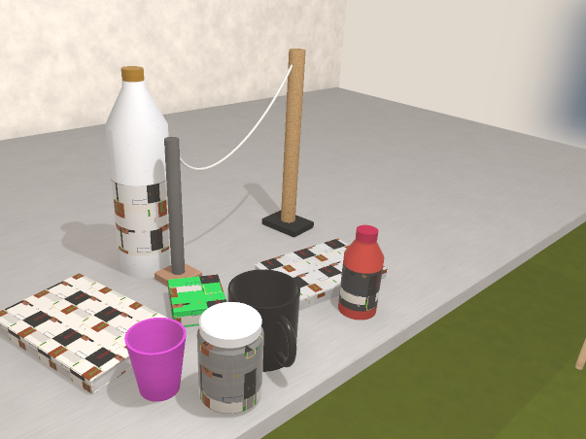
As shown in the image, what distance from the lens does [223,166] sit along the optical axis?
1307 mm

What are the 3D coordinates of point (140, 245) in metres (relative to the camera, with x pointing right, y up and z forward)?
(-0.231, -0.039, 0.806)

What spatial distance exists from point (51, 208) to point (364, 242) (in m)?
0.65

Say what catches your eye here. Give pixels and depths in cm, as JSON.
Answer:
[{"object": "bottle", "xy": [361, 275], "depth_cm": 73.1}, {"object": "box", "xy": [193, 297], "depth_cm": 74.1}, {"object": "jar", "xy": [230, 357], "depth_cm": 54.7}, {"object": "cup", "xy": [156, 366], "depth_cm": 56.8}]

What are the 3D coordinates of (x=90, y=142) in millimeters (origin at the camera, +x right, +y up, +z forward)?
(-538, 206, 1424)

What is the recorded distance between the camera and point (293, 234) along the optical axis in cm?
98.1

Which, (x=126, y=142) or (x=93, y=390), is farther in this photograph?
(x=126, y=142)

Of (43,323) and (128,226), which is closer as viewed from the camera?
(43,323)

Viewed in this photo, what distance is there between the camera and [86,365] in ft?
2.02

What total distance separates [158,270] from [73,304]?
0.485 ft

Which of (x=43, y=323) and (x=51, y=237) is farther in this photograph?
(x=51, y=237)

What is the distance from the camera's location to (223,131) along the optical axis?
157.6 cm

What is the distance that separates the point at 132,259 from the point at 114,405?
276 millimetres

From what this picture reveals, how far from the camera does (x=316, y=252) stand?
902 mm

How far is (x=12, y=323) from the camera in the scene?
67.8 cm

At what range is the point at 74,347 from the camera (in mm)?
644

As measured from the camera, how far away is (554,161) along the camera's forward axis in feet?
4.85

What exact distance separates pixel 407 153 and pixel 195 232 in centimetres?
72.3
